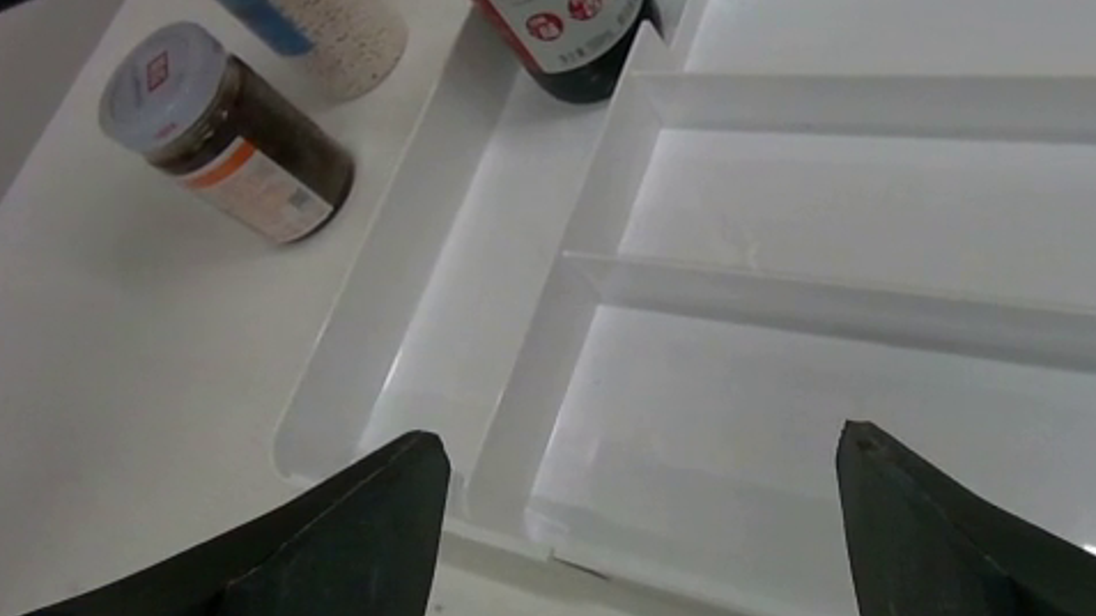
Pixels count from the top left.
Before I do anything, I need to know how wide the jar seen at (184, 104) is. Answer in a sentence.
It measures about 5.7 cm.

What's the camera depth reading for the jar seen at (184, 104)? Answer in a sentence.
The jar seen at (184, 104) sits about 36.9 cm away.

